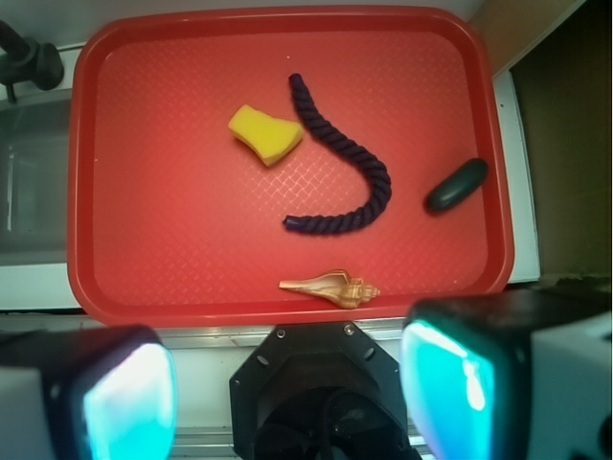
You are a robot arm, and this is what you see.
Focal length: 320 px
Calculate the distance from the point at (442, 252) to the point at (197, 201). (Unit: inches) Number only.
10.3

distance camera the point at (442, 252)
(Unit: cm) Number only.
32.7

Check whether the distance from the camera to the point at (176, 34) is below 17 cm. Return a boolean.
false

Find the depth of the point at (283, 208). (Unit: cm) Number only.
32.9

